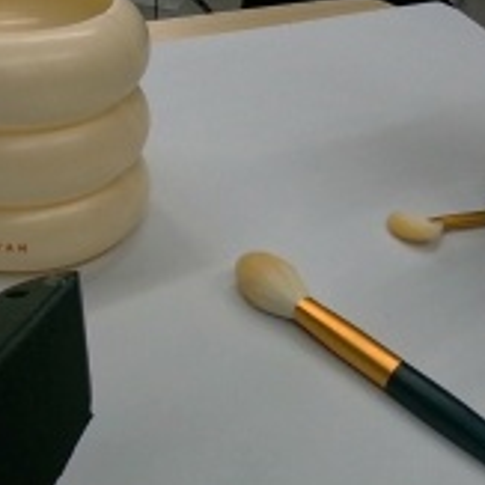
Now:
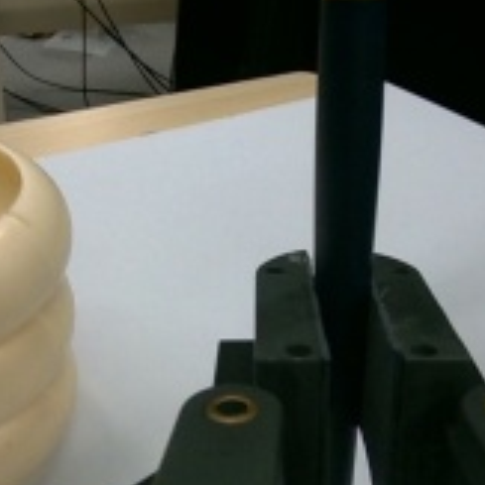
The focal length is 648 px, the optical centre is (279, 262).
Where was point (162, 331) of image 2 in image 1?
[218, 172]
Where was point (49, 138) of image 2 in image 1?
hidden
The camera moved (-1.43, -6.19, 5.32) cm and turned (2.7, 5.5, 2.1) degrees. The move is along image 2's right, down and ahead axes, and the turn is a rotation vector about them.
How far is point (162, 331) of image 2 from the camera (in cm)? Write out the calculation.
Same point in image 1: (218, 172)
Lens distortion: small
With the camera's turn undone = (218, 172) rotated by (-2.7, -5.5, -2.1) degrees = (152, 205)
Shift in y = 205 − 331 = -126 px
Pixels from centre = 205 − 262 = -57 px
Depth = (focal length × move down − pixels from centre × move ahead) ÷ shift = (648 × (-6.19) − (-57) × 5.32) ÷ (-126) = (-4011.12 − (-303.24)) ÷ (-126) = -3707.88 ÷ (-126) = 29.4 cm
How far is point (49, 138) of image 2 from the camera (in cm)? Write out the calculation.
Same point in image 1: hidden, so can't triangulate
Depth by eye ≈ 47.4 cm
